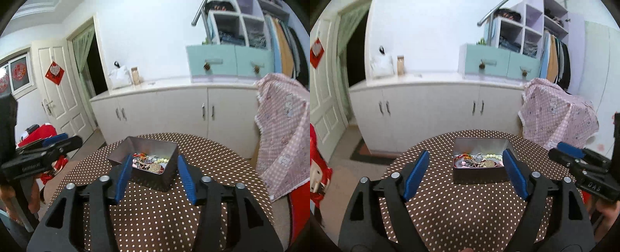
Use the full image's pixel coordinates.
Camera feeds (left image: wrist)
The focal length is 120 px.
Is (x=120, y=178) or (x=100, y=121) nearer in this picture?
(x=120, y=178)

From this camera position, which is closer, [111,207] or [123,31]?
[111,207]

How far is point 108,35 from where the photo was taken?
1108mm

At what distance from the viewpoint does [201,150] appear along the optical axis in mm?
306

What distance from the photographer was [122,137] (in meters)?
1.228

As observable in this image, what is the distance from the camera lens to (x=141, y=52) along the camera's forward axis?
1133mm

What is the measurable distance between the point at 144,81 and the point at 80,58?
4.585 feet

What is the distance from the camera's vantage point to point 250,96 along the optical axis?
0.615 metres

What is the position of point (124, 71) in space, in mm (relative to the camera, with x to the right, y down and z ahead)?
(-338, -622, 1235)

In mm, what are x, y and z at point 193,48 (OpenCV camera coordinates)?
(270, -542, 677)

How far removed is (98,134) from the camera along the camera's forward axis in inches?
81.83

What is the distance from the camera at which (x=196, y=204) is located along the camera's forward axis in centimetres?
6.2

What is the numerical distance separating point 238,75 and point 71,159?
223.8 centimetres

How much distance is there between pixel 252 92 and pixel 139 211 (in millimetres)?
893

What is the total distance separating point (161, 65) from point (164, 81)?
0.760 feet

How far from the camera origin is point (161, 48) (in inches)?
41.15

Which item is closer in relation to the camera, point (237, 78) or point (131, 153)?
point (131, 153)
